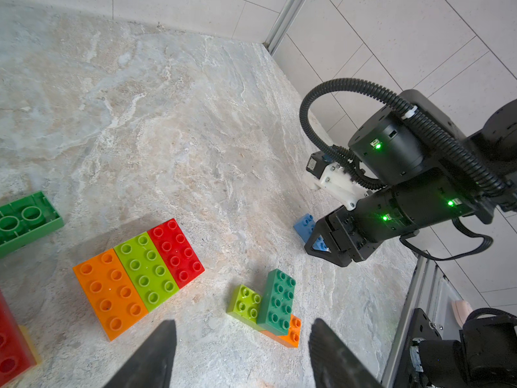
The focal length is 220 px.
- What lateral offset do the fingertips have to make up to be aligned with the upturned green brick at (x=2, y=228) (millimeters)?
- 202 millimeters to the left, more or less.
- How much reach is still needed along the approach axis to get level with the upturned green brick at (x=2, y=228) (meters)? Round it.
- Something like 0.09 meters.
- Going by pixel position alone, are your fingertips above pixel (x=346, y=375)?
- Yes.
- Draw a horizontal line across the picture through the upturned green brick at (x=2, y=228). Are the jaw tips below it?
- Yes.
